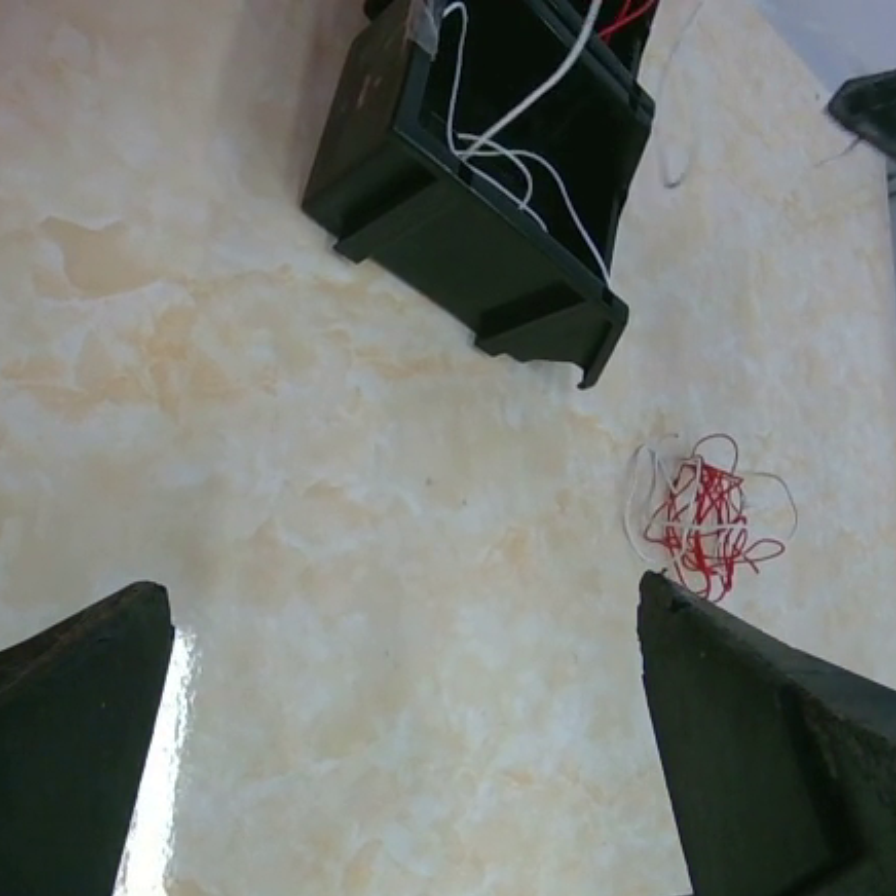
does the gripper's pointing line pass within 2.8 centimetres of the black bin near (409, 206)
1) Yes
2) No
2
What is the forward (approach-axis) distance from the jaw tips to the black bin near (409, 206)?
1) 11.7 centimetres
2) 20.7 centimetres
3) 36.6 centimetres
2
